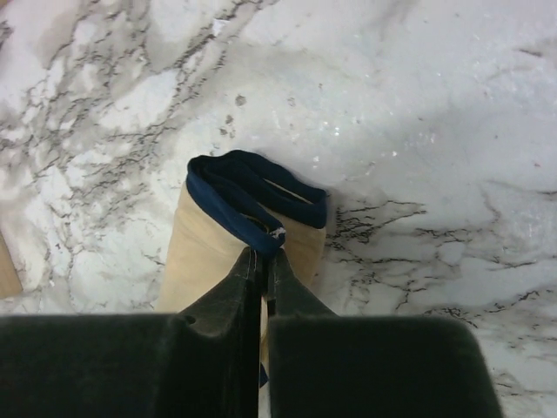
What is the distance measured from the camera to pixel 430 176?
13.8cm

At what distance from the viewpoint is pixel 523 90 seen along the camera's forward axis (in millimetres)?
117

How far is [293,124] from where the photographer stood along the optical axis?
161mm

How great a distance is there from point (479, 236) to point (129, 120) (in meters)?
0.202

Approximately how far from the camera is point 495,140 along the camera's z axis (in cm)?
12.4

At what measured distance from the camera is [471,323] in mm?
144

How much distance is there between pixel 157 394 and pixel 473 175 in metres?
0.134

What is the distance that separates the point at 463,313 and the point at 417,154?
7.0 centimetres

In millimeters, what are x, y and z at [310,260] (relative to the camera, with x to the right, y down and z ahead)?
(14, 24, 166)

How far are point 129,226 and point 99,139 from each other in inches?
2.46

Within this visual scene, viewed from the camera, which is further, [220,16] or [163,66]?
[163,66]

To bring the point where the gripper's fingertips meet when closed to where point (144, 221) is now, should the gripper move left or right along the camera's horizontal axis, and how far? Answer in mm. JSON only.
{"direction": "left", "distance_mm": 86}

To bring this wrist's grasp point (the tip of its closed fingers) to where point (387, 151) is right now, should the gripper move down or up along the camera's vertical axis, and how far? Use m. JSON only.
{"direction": "up", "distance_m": 0.045}

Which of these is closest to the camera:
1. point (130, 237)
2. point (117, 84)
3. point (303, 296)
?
point (303, 296)

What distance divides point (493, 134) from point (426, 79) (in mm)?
32

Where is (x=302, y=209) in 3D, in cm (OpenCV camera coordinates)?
(1.0, -0.1, 15.9)

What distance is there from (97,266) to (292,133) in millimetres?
201

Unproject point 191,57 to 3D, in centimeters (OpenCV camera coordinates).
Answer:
(-4.8, -8.2, 17.9)

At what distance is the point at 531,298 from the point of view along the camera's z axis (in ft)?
0.429

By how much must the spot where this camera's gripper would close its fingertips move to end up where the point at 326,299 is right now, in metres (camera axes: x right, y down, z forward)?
(0.029, 0.026, 0.026)

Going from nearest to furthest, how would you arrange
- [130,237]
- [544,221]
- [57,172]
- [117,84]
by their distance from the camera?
[544,221] → [117,84] → [130,237] → [57,172]

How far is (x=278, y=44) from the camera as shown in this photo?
15.5 cm

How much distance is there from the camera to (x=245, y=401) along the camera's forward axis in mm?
71

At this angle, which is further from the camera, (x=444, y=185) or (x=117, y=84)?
(x=117, y=84)

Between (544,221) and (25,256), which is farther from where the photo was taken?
(25,256)

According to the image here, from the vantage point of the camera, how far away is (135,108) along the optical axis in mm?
208

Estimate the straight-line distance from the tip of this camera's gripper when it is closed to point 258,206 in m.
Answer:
0.022
